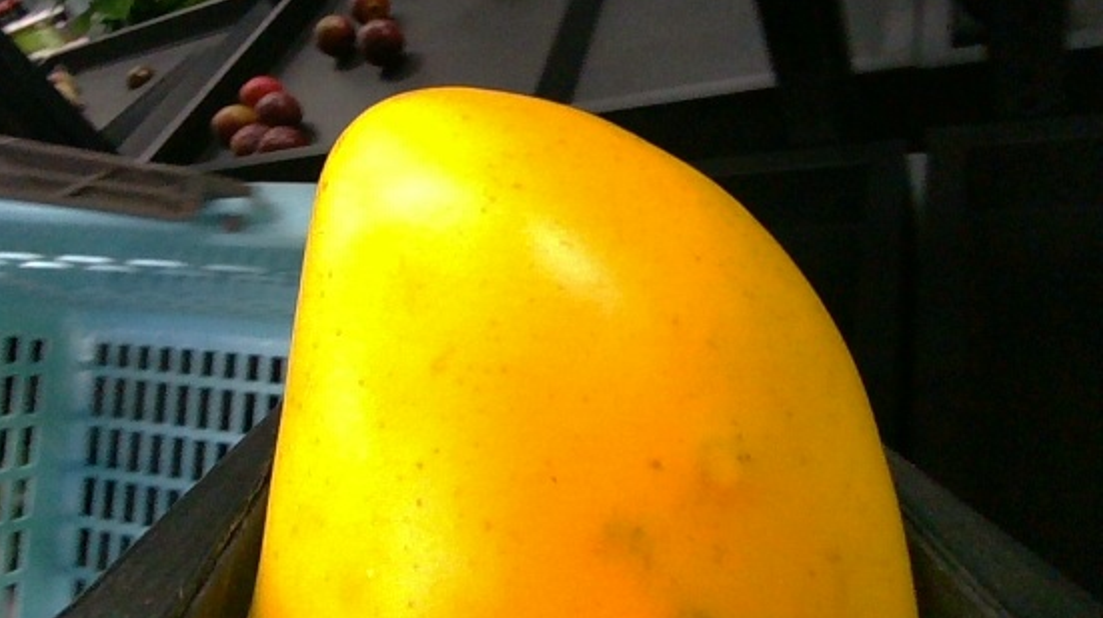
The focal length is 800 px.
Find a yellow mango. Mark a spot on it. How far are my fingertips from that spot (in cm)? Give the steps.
Where the fingertips would meet: at (525, 422), depth ≈ 10.0 cm
Yellow mango: at (583, 415), depth ≈ 6.3 cm
Forward = object depth - fingertip depth = 6.3 - 10.0 = -3.7 cm
Right of the fingertips ≈ 0.2 cm
Down from the fingertips ≈ -0.9 cm
Straight-line distance = sqrt(forward^2 + right^2 + down^2) = sqrt((-3.7)^2 + 0.2^2 + (-0.9)^2) = 3.8 cm
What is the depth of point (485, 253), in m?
0.07
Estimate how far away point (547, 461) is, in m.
0.06
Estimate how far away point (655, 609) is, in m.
0.06
